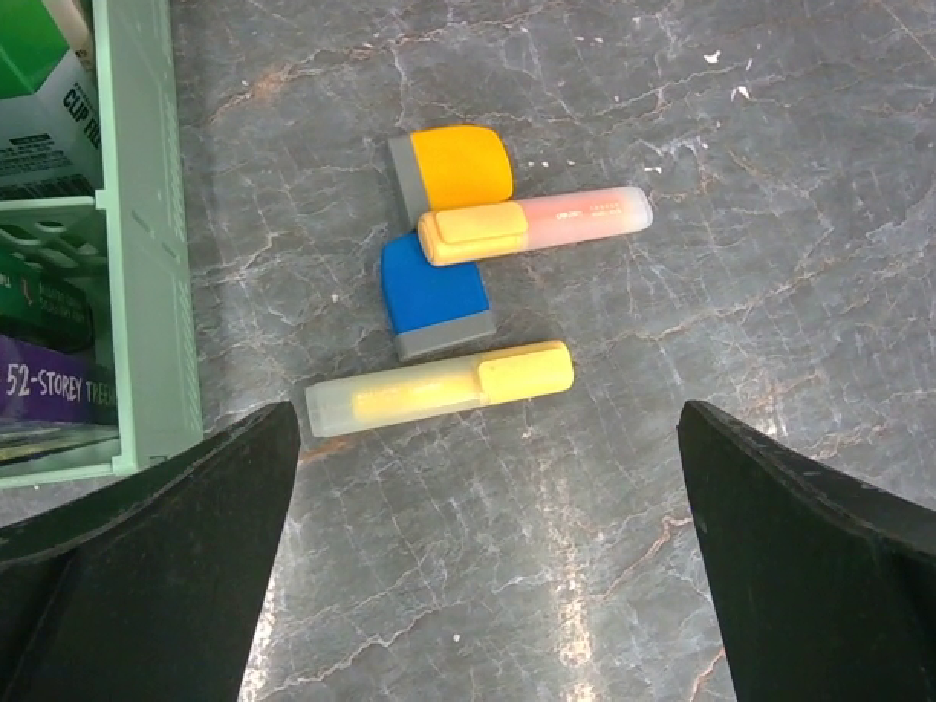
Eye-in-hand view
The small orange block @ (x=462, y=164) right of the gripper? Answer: No.
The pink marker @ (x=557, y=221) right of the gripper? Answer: Yes.
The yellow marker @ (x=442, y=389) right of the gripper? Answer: No.
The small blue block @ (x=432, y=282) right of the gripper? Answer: No.
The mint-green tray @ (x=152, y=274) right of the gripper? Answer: No.
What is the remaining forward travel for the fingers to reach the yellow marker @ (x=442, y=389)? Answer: About 8.4 centimeters.
